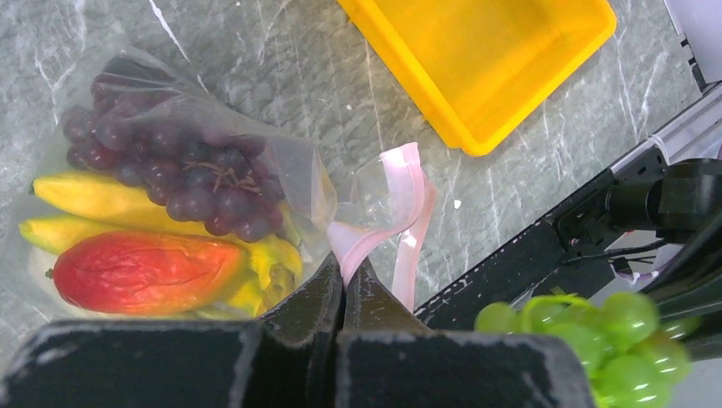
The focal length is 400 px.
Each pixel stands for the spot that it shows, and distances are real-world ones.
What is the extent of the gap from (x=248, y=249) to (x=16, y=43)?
0.28 m

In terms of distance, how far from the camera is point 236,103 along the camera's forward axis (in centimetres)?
38.3

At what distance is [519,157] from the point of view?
0.47 m

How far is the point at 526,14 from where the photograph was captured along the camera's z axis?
0.47 m

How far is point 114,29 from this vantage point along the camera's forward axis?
1.164 ft

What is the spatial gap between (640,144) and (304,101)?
45.2 cm

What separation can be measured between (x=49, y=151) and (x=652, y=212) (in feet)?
2.00

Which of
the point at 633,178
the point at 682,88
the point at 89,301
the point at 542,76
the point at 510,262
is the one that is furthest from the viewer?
the point at 682,88

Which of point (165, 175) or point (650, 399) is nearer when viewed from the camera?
point (650, 399)

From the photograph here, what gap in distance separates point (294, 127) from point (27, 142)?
22.4cm

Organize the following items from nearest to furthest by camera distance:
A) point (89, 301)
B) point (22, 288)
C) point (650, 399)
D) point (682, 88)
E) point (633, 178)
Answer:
point (650, 399) → point (89, 301) → point (22, 288) → point (633, 178) → point (682, 88)

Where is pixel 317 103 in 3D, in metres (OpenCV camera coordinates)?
(-0.044, -0.103, 0.404)

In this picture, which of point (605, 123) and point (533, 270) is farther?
point (605, 123)

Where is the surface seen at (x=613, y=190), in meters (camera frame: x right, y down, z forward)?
(0.316, -0.017, 0.488)

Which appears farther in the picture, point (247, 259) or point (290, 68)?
point (290, 68)

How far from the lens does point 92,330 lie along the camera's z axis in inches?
1.36

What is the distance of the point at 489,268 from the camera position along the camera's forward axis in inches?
17.91

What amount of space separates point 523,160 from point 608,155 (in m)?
0.14

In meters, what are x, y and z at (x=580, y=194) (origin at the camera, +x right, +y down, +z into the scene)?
(0.276, -0.011, 0.492)

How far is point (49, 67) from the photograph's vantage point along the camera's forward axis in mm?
341

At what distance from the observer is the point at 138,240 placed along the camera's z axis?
0.797 ft

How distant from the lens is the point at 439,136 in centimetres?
43.2

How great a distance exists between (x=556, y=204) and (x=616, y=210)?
7.3 cm
